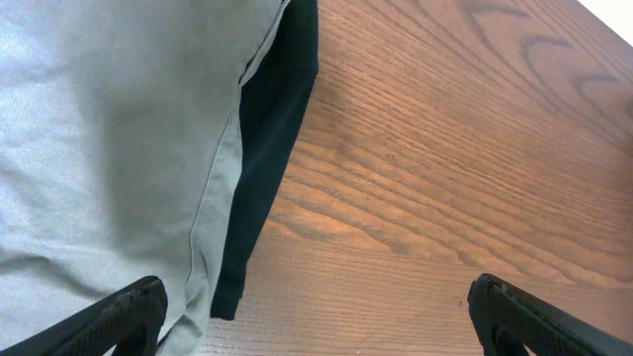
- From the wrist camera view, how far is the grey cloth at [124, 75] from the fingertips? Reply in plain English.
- My estimate: 15.3 centimeters.
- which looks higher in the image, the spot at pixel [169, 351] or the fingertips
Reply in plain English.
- In the image, the fingertips appear higher than the spot at pixel [169, 351].
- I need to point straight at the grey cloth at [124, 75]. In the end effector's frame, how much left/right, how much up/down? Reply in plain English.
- Move 10.2 centimeters to the left and 4.7 centimeters up.
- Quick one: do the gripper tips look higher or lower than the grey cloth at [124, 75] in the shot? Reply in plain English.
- In the shot, the gripper tips appear lower than the grey cloth at [124, 75].
